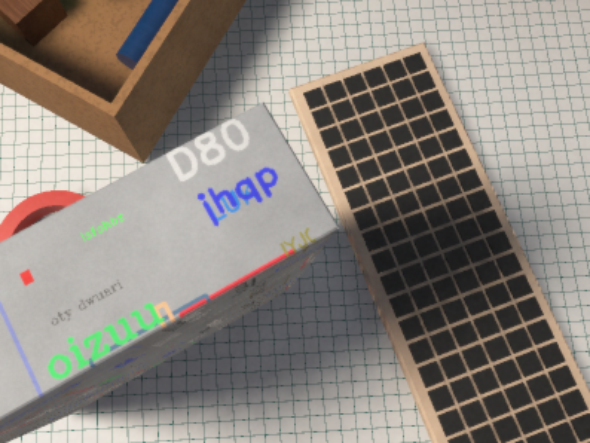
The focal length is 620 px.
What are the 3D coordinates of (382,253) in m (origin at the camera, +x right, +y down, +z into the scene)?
(0.071, 0.026, 0.516)

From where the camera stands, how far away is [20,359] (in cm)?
20.7

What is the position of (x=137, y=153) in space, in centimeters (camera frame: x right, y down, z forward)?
(-13.2, -5.7, 50.3)

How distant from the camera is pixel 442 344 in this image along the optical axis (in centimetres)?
50.6

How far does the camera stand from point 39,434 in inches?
19.16

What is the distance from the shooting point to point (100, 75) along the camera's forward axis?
1.776 feet

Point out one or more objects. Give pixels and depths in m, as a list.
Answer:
- cylinder (149,24): 0.523 m

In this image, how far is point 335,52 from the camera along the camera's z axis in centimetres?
56.4

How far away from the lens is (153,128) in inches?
20.01

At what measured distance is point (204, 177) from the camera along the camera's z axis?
223 mm

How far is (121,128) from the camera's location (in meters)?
0.441
